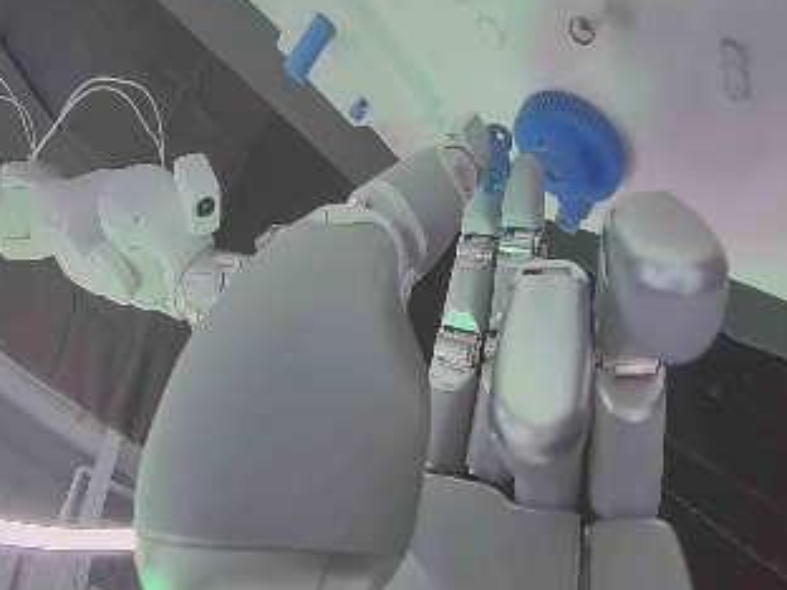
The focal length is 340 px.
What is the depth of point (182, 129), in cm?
103.4
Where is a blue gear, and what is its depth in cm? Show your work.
Position in the image: (581, 152)
Opposite edges: (544, 92), (598, 200)
Apparent size = √((598 - 544)² + (200 - 92)²) = 121 px
Actual size ≈ 5.0 cm
Depth = focal length · actual size / apparent size = 340 · 5.0 / 121 = 14.0 cm
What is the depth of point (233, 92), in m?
1.103
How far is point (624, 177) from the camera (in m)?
0.150
